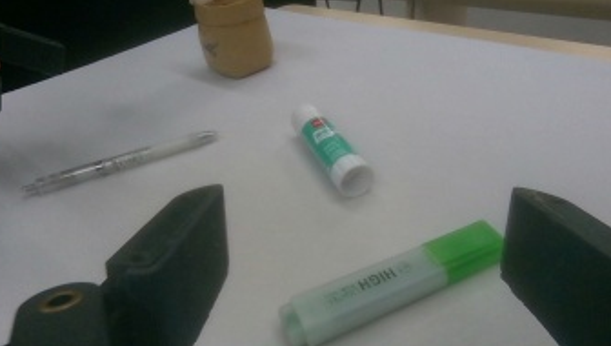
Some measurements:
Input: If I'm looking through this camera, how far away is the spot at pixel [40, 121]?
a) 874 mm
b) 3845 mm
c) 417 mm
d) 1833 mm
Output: c) 417 mm
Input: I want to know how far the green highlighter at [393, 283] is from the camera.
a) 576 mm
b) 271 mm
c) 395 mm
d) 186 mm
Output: d) 186 mm
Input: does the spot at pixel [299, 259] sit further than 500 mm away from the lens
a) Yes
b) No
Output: b) No
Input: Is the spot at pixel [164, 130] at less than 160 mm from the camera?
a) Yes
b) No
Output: b) No
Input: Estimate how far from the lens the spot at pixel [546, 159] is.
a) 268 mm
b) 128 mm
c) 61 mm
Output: a) 268 mm
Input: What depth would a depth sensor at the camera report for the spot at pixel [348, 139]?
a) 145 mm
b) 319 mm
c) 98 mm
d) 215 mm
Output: b) 319 mm
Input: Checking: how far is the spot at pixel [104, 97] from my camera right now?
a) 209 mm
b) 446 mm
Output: b) 446 mm
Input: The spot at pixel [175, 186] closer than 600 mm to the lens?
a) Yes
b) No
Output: a) Yes
